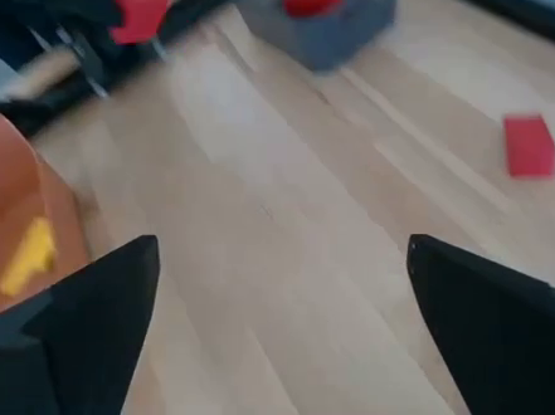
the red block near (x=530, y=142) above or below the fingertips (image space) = Above.
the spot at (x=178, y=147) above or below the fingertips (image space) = Above.
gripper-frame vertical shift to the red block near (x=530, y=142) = Down 1 inch.
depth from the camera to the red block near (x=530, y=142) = 13 inches.
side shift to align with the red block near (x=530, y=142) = Right 9 inches.
